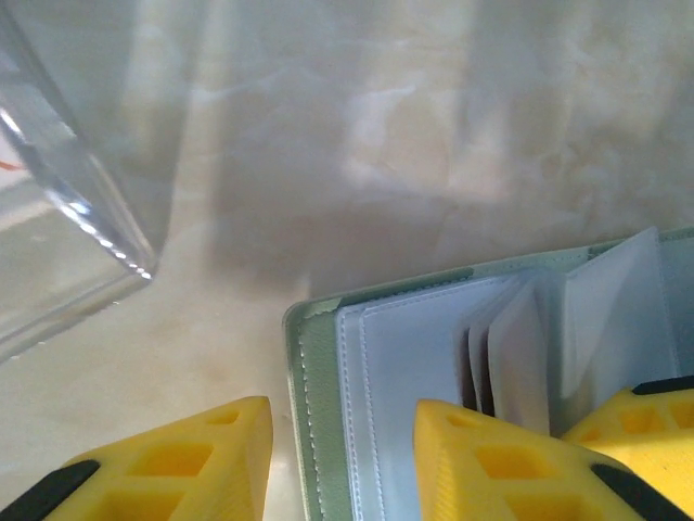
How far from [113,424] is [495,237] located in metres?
0.113

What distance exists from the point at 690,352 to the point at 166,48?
19.7cm

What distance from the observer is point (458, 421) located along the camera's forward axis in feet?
0.263

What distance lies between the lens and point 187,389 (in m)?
0.100

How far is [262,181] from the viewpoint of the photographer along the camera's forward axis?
0.104 metres

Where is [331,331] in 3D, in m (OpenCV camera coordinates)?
(-0.002, 0.018, 0.111)

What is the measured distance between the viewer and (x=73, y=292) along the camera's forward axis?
0.296 feet

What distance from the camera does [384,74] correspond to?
0.374 feet

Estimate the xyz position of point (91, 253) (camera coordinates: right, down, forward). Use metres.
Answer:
(-0.053, -0.002, 0.091)

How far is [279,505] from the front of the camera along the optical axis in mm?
110

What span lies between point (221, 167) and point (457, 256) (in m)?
0.070

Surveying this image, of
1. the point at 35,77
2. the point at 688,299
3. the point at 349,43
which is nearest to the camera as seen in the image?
the point at 35,77

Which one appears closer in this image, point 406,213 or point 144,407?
point 144,407

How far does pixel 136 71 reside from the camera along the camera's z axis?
94mm

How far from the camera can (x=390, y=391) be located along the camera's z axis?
0.115 m

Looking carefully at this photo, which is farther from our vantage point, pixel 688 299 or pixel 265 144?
pixel 688 299

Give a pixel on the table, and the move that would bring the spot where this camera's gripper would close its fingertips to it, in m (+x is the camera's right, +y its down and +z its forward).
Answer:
[434,130], offset (0.026, -0.072, 0.026)

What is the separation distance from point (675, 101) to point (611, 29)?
3.9cm
